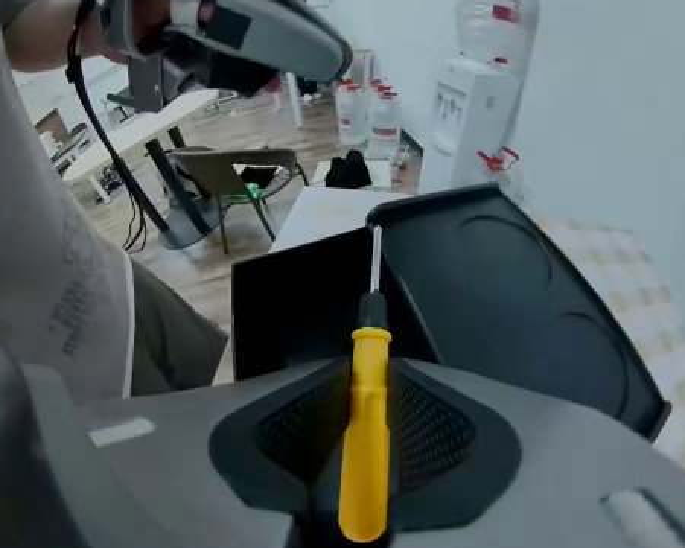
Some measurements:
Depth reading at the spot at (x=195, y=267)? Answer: Close to 1.28 m.
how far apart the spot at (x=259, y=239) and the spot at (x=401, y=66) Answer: It comes to 1.80 m.
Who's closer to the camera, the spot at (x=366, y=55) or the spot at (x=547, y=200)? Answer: The spot at (x=547, y=200).
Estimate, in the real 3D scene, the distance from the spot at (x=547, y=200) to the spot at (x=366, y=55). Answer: Somewhere around 2.29 m.
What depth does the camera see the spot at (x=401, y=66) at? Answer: Somewhere near 1.44 m.
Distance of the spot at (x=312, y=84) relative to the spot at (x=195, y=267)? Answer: I'd say 2.84 m.
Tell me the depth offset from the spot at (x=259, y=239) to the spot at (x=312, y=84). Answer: The spot at (x=312, y=84) sits 1.24 m further back.
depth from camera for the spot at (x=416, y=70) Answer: It's about 1.29 m away.
